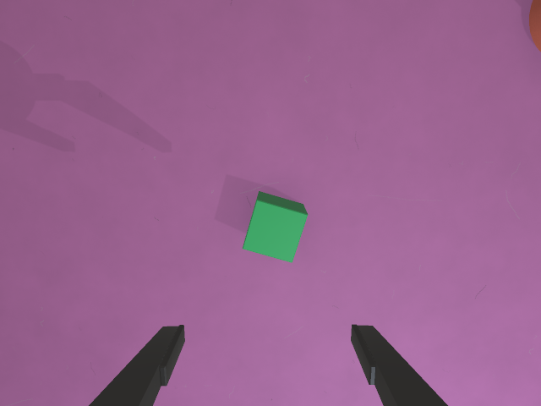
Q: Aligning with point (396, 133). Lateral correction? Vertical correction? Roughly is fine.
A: right 5 inches / up 4 inches
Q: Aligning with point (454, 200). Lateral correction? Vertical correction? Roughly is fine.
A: right 8 inches / up 1 inch
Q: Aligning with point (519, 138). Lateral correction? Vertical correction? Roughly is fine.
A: right 10 inches / up 3 inches
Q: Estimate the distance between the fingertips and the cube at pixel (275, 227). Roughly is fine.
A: 6 inches
